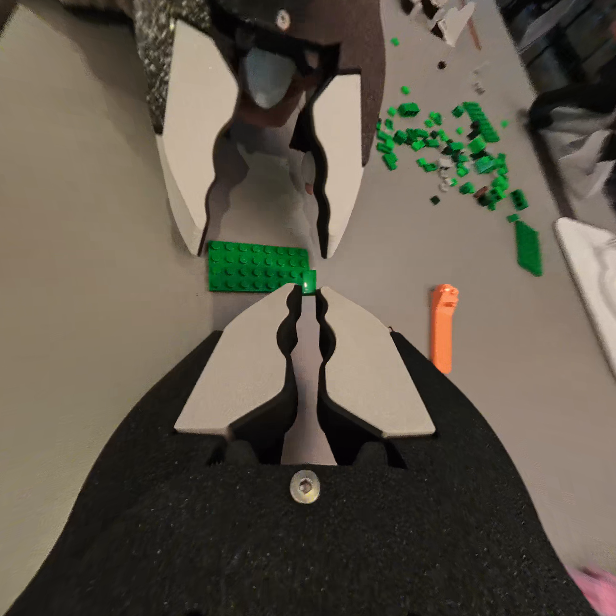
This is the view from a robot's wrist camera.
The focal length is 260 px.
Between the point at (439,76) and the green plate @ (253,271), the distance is 0.41m.
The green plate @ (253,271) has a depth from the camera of 0.16m.
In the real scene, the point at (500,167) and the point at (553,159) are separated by 0.18m, point to point.
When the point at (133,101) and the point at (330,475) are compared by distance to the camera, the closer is the point at (330,475).
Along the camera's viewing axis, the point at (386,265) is 0.21m out.
